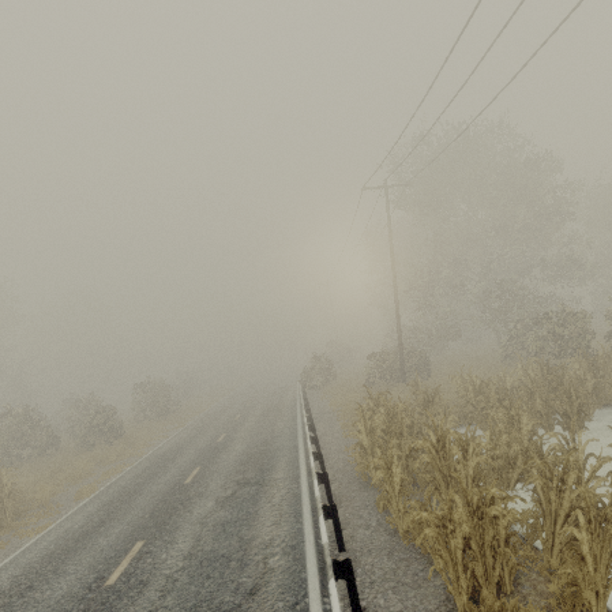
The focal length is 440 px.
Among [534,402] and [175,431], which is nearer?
[534,402]

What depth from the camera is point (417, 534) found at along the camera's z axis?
687cm

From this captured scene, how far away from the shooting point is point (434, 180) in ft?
99.1

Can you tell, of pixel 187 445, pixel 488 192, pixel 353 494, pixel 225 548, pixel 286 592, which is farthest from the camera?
pixel 488 192

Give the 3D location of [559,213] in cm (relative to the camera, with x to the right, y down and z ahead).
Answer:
(1590, -572, 2608)

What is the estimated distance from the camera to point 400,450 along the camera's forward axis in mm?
9784

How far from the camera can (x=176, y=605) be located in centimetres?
667

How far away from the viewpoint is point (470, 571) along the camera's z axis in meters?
5.25

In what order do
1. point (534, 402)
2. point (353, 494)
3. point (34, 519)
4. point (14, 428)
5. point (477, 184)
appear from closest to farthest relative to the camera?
point (353, 494) → point (534, 402) → point (34, 519) → point (14, 428) → point (477, 184)

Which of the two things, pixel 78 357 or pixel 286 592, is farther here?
pixel 78 357

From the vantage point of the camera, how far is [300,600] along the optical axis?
6112 mm

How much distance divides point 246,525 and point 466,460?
499 centimetres

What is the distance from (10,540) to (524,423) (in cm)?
1460

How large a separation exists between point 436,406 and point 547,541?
26.0ft

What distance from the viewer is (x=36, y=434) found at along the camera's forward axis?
88.8 feet

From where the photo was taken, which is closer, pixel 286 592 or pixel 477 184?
pixel 286 592

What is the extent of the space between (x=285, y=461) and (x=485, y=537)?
945cm

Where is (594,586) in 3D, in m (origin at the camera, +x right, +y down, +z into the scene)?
(3.36, 3.27, 4.52)

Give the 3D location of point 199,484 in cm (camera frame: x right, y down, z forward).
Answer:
(-314, 544, 1324)

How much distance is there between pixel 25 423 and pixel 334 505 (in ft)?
80.8

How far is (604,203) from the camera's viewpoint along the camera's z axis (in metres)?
34.9

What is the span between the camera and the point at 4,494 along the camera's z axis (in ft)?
48.7
